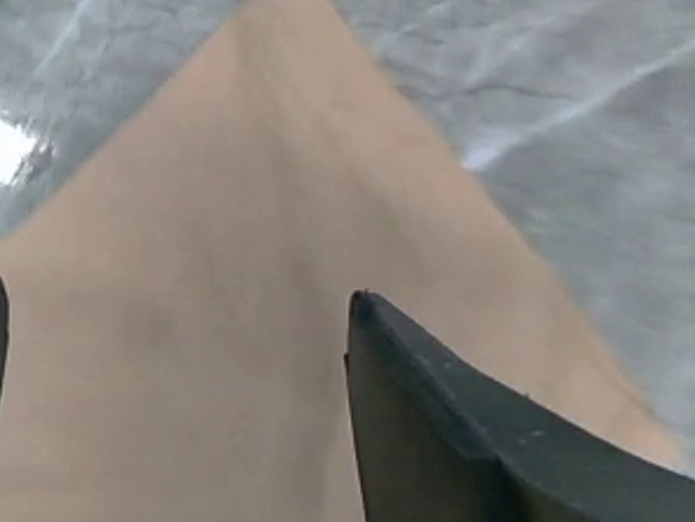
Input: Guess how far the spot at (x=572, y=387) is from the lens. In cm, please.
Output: I'd estimate 27.8 cm.
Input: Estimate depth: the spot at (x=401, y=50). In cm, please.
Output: The camera is 25.4 cm from the spot at (x=401, y=50).
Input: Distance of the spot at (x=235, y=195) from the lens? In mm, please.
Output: I'd say 244 mm.
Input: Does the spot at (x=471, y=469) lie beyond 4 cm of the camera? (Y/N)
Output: Y
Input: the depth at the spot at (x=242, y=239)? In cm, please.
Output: About 24.5 cm from the camera.
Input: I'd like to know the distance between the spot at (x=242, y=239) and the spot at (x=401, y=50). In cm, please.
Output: Around 6.8 cm, point to point.
